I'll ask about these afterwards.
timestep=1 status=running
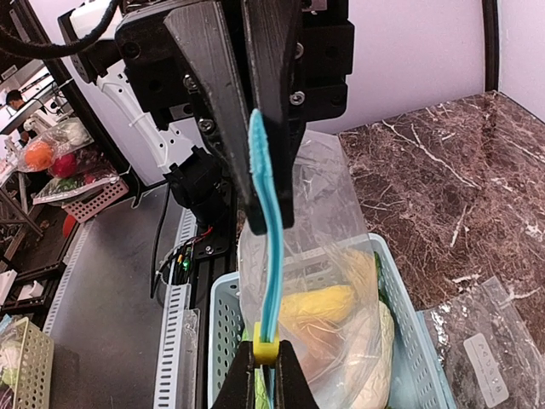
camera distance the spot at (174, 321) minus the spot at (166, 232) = -167 millimeters.
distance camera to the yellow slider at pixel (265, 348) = 82 millimeters.
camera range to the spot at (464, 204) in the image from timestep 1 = 382 millimeters.
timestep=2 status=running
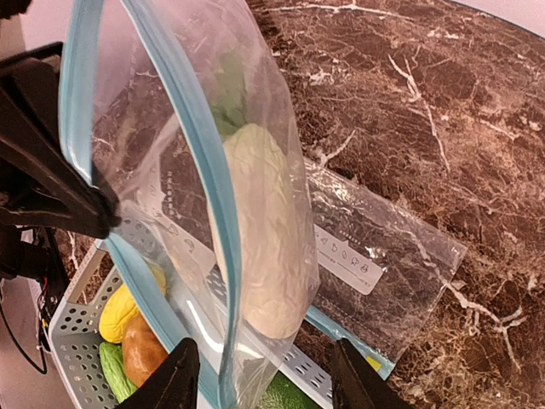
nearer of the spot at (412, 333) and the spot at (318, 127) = The spot at (412, 333).
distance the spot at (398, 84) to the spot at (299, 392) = 318 millimeters.
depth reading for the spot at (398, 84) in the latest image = 289 millimeters.
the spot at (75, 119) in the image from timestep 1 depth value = 592 millimeters.
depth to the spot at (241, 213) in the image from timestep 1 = 547 millimeters.
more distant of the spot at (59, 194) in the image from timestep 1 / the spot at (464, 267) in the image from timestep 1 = The spot at (59, 194) in the image from timestep 1.
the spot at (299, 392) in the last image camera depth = 173 millimeters.
